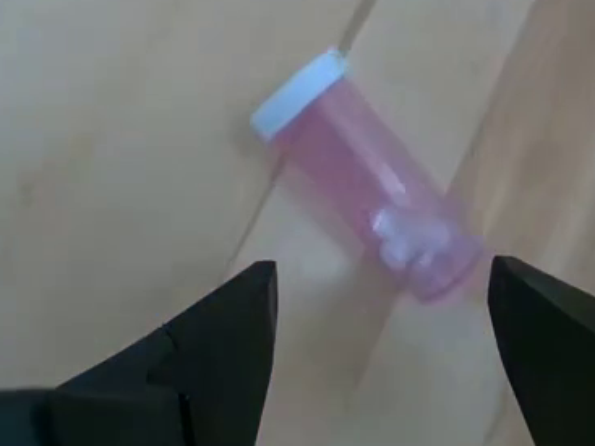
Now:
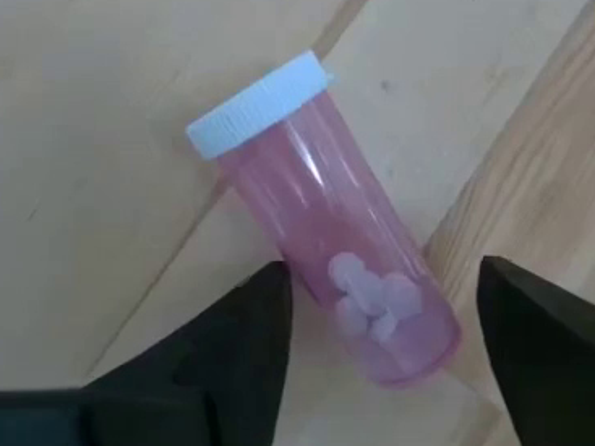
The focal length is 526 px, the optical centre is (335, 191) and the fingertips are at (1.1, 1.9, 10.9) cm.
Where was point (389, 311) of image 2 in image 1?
[425, 247]
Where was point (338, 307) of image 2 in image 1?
[382, 250]
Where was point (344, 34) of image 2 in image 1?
[359, 35]
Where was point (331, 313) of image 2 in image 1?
[378, 255]
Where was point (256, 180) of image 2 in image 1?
[306, 154]
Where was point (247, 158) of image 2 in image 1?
[296, 135]
